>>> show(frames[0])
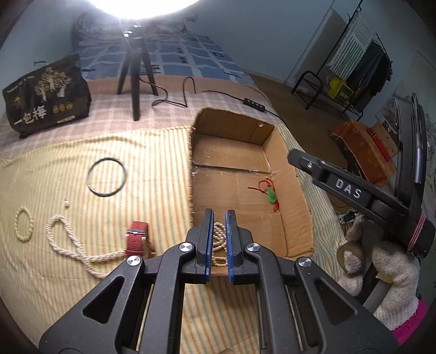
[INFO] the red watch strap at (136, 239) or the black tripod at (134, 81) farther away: black tripod
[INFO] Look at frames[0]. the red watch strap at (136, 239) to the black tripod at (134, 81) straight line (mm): 296
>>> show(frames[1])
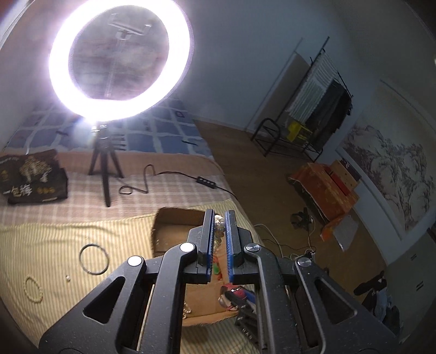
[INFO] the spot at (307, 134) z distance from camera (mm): 2103
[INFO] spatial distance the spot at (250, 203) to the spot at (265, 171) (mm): 594
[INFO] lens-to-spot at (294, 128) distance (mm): 2004
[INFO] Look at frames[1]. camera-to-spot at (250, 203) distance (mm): 1186
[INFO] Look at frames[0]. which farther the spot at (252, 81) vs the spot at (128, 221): spot at (252, 81)
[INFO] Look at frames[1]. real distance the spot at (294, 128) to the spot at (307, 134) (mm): 278
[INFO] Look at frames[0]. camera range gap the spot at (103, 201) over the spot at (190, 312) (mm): 45
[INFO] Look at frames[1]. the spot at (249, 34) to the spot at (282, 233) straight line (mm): 1855
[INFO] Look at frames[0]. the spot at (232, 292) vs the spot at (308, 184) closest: spot at (232, 292)
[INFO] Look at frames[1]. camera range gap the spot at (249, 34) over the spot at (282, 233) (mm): 190
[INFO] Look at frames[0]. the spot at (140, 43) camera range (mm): 231
